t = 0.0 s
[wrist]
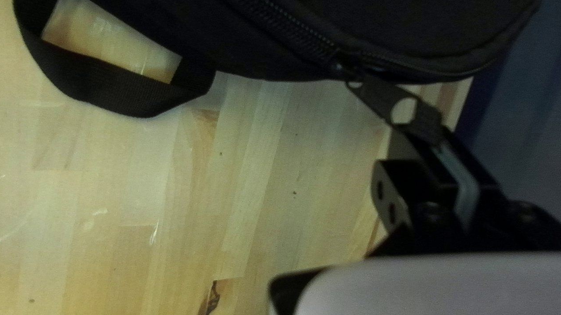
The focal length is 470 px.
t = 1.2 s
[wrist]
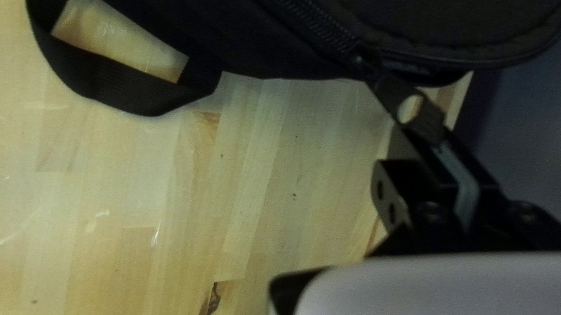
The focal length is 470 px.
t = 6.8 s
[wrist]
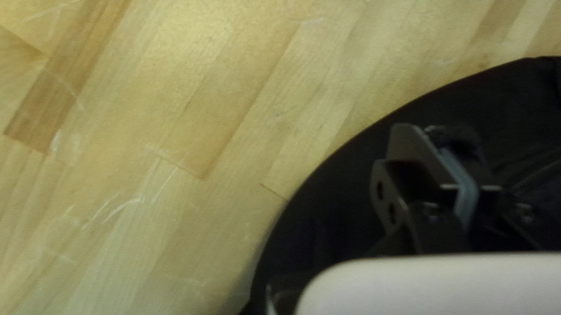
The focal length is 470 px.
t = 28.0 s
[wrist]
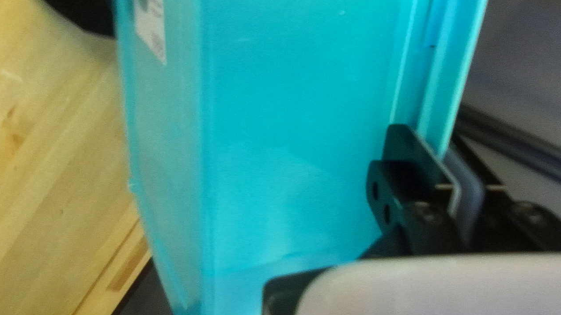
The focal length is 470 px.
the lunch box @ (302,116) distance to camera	5.9 in.
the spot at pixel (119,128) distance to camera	18.6 in.
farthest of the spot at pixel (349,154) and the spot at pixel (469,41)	The spot at pixel (349,154).
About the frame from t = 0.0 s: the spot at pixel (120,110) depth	10.5 in.
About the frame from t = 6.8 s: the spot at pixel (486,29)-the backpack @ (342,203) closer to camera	The backpack @ (342,203).
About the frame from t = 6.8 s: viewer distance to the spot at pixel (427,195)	5.0 in.
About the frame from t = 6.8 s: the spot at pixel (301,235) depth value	9.5 in.
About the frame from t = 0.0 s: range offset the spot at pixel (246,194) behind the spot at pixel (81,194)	3.0 in.
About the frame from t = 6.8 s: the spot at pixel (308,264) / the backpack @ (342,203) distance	1.4 in.
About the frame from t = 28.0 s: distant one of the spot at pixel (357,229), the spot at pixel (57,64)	The spot at pixel (57,64).
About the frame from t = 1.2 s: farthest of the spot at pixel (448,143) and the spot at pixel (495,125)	The spot at pixel (495,125).
